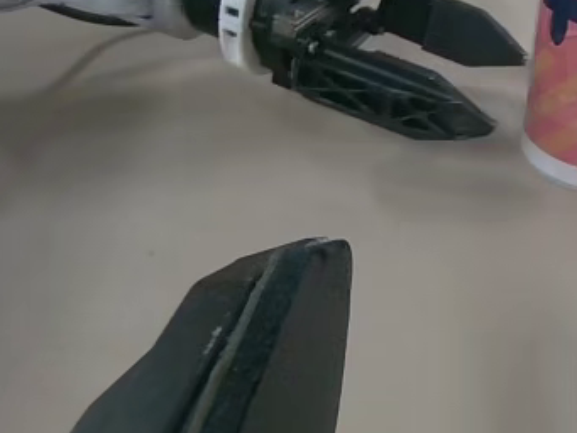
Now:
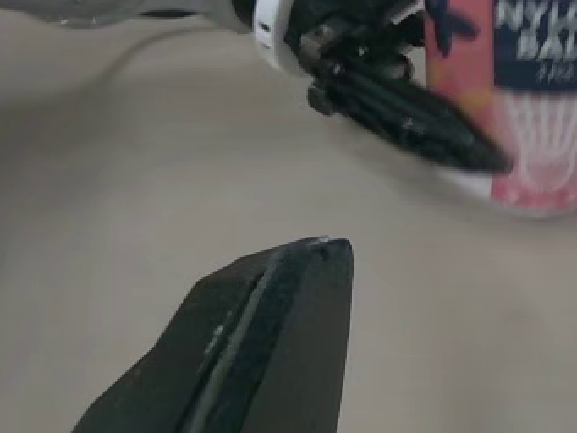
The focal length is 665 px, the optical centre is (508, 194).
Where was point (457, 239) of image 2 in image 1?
[485, 258]
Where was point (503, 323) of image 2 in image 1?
[520, 350]
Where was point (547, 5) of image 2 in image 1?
moved
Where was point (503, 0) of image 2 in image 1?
moved
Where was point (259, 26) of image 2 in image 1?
moved
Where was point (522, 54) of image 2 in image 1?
moved
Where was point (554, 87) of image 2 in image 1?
moved
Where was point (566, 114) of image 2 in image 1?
moved
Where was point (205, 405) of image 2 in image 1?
on the gripper
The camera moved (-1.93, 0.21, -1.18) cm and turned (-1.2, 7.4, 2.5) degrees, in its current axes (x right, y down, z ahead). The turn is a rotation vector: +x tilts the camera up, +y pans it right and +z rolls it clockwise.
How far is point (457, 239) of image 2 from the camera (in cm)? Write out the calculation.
Same point in image 1: (485, 258)
Lens distortion: small
Without the rotation = (485, 258) rotated by (1.2, -7.4, -2.5) degrees = (401, 248)
Parallax in x = 401 - 457 = -56 px
Pixels from centre = 401 - 508 = -107 px
Depth = (focal length * move right - pixels from centre * move ahead) / parallax = (665 * (-1.93) - (-107) * (-1.18)) / (-56) = (-1283.45 - 126.26) / (-56) = -1409.71 / (-56) = 25.2 cm
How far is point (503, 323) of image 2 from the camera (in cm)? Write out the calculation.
Same point in image 1: (520, 350)
Lens distortion: small
Without the rotation = (520, 350) rotated by (1.2, -7.4, -2.5) degrees = (440, 337)
Parallax in x = 440 - 503 = -63 px
Pixels from centre = 440 - 508 = -68 px
Depth = (focal length * move right - pixels from centre * move ahead) / parallax = (665 * (-1.93) - (-68) * (-1.18)) / (-63) = (-1283.45 - 80.24) / (-63) = -1363.69 / (-63) = 21.6 cm
